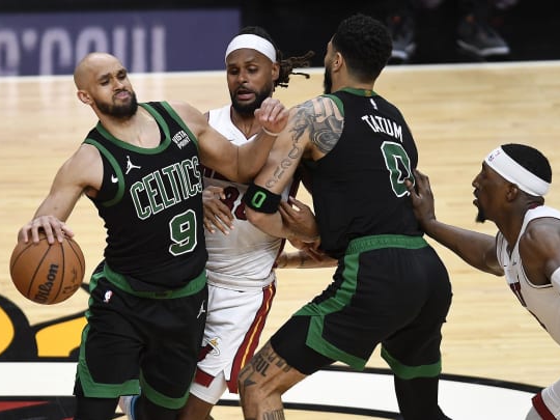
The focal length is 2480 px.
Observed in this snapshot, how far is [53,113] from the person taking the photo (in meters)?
24.0

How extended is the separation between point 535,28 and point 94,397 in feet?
65.5

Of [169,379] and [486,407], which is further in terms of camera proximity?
[486,407]

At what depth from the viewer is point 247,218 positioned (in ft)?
35.9

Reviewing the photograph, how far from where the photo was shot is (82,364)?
10.5 m

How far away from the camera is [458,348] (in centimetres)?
1453

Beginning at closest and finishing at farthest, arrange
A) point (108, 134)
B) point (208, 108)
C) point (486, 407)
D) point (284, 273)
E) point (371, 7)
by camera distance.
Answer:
point (108, 134)
point (486, 407)
point (284, 273)
point (208, 108)
point (371, 7)

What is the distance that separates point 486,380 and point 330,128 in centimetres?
366

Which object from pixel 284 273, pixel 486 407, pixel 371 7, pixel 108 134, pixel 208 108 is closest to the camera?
pixel 108 134

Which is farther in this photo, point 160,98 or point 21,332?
point 160,98

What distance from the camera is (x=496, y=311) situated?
1561 cm

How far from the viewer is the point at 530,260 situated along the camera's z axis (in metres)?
9.76

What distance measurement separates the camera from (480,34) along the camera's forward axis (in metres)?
28.1

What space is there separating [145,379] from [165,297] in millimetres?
463

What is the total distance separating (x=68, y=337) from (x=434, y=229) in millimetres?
4401

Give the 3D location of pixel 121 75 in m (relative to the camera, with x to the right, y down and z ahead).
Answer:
(-0.67, -0.57, 10.43)

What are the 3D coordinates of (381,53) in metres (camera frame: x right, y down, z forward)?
(0.43, -0.67, 10.58)

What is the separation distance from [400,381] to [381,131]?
1191 mm

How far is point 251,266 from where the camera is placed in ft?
37.2

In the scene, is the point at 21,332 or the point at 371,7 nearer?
the point at 21,332

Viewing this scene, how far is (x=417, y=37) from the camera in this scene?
2894 centimetres

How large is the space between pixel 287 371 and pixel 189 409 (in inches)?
36.1

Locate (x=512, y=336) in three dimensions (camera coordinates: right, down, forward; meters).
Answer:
(1.40, 0.76, 14.90)
